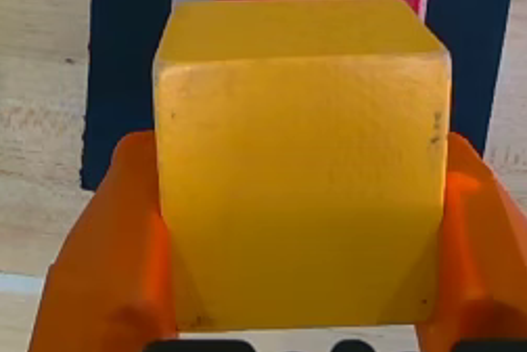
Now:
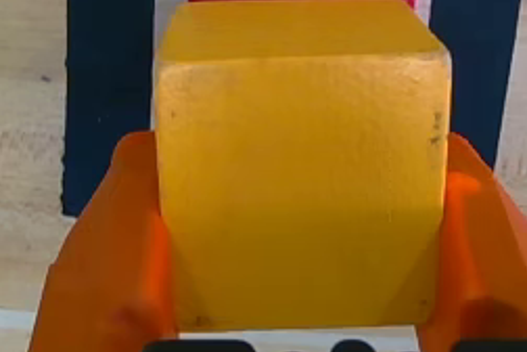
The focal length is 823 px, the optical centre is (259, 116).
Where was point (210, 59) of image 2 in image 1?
moved
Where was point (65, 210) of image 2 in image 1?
[84, 184]
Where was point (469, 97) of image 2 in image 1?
[466, 95]
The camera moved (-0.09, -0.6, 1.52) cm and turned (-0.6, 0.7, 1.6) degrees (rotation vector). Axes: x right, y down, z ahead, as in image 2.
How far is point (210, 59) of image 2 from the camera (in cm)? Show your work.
Match in image 1: it moved, so can't triangulate
Depth ≈ 10.7 cm
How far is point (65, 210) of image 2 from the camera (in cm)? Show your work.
Match in image 1: (84, 184)
Lens distortion: small
With the camera's turn undone = (84, 184) rotated by (0.6, -0.7, -1.6) degrees = (75, 181)
Shift in y = 181 - 210 = -29 px
Pixels from centre = 181 - 116 = 65 px
Depth = (focal length × move down - pixels from centre × move ahead) / shift = (823 × (-0.6) - 65 × 1.52) / (-29) = (-493.8 - 98.8) / (-29) = -592.6 / (-29) = 20.4 cm
